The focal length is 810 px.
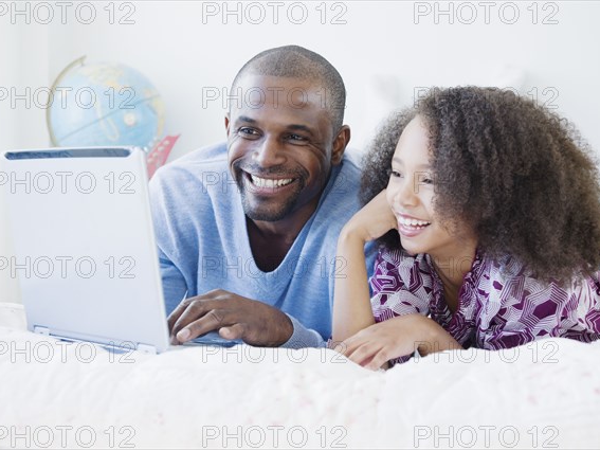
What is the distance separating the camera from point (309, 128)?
1359 millimetres

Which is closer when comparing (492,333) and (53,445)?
(53,445)

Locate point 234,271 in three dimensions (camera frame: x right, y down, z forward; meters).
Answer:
(-0.12, 0.08, 1.45)

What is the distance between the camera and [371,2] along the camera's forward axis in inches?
101

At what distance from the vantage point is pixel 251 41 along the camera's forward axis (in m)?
2.71

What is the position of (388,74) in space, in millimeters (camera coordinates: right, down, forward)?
(277, -468, 2529)

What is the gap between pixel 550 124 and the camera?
3.91 ft

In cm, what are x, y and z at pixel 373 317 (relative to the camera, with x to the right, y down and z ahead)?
(11, 14, 120)

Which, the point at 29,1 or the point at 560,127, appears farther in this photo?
the point at 29,1

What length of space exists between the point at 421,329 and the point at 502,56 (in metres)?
1.54

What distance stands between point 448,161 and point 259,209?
1.34 ft

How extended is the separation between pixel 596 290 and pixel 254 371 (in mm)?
600

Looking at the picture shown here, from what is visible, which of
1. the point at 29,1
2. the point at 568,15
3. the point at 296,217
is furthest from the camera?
the point at 29,1

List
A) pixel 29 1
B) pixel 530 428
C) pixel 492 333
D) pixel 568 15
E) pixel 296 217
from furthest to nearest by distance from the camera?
pixel 29 1
pixel 568 15
pixel 296 217
pixel 492 333
pixel 530 428

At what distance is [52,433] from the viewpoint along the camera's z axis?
0.78 metres

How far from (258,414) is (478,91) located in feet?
2.10

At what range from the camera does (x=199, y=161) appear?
162 cm

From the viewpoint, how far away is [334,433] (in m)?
0.73

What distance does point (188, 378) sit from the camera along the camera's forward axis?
2.58 ft

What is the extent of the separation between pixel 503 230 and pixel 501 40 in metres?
1.45

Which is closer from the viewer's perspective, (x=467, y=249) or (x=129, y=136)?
(x=467, y=249)

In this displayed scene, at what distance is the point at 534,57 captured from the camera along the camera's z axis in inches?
95.3

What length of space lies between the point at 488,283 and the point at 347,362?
38 centimetres
